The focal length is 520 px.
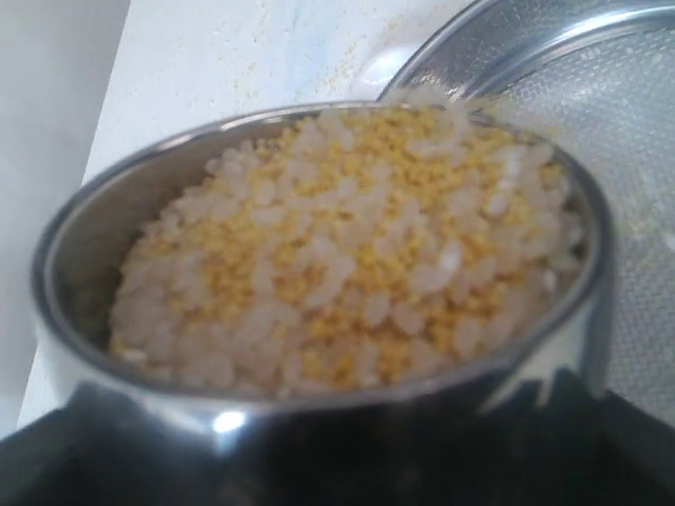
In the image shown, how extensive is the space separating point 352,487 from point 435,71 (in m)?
0.210

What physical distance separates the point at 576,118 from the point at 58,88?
0.491 m

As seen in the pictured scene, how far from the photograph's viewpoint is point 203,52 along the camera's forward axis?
0.447m

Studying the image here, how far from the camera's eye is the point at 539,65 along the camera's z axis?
241 millimetres

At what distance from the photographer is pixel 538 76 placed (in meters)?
0.242

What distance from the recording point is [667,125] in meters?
0.205

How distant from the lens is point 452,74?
0.241m

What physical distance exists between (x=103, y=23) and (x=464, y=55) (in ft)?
1.497

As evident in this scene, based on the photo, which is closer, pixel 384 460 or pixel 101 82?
pixel 384 460

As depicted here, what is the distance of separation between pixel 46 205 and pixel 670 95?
53.2 centimetres

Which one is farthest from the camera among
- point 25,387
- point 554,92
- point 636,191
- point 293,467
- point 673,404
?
point 25,387

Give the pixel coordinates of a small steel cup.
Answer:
(74, 306)

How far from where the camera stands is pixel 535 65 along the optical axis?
24.2cm

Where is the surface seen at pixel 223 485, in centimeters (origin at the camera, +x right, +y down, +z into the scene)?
(-1.3, 2.9, 6.0)

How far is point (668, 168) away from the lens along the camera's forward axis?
0.659 feet

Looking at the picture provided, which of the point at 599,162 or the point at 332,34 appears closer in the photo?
the point at 599,162

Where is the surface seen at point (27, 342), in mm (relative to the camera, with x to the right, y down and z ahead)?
(-307, 112, 524)

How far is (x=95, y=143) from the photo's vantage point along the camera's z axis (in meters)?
0.531
